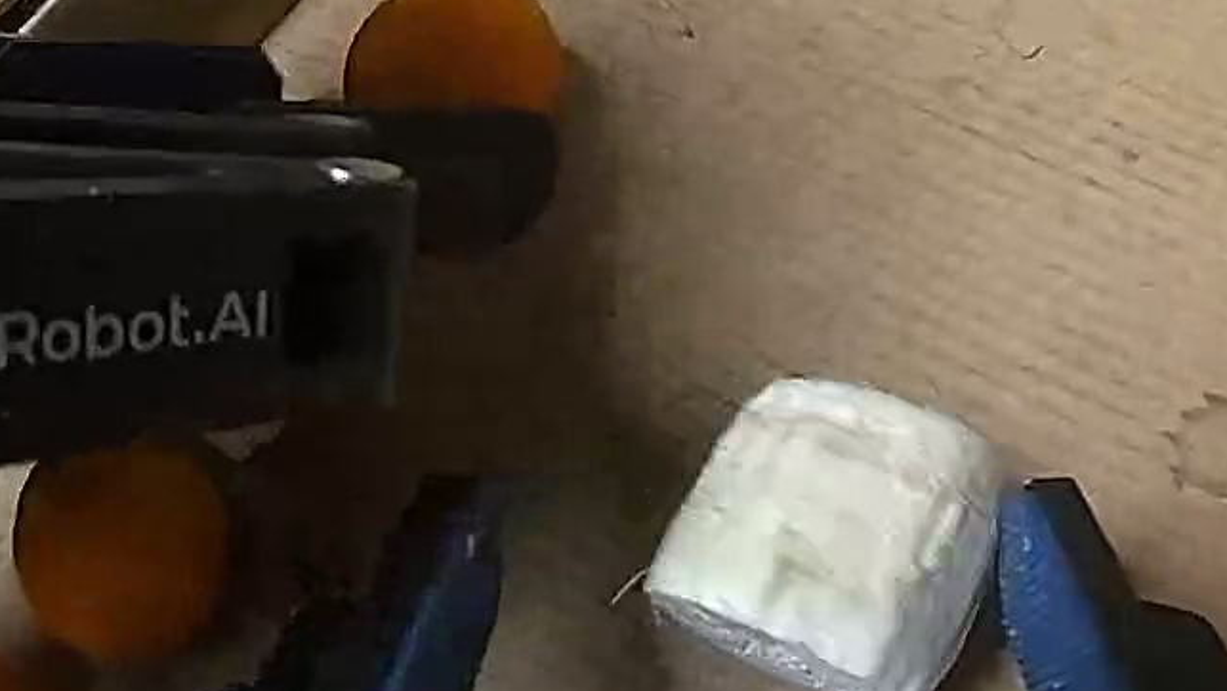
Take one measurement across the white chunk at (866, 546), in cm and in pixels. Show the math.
Real span ≈ 3.2 cm
Endpoints: (698, 479), (979, 592)
Span in the image = √((979 - 698)² + (592 - 479)²) = 303 px
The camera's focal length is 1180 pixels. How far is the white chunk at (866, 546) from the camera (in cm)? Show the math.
Depth = focal length × real span / span in the image = 1180 × 3.2 / 303 = 12.5 cm
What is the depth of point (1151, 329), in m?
0.15
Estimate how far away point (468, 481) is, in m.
0.12
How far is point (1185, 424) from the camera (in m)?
0.15
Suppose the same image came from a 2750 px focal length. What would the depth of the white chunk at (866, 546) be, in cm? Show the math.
Depth = focal length × real span / span in the image = 2750 × 3.2 / 303 = 29.0 cm
